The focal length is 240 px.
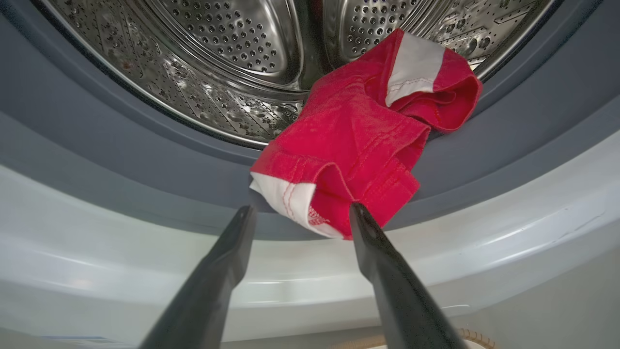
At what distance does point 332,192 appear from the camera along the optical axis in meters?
0.124

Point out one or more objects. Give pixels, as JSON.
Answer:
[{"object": "grey gasket", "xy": [121, 141]}]

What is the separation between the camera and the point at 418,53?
0.173 metres

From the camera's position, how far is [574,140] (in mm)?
107

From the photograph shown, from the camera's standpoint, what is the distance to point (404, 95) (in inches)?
6.60

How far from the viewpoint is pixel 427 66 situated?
0.168m

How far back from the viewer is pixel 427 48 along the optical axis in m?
0.174

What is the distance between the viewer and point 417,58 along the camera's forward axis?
0.564 feet
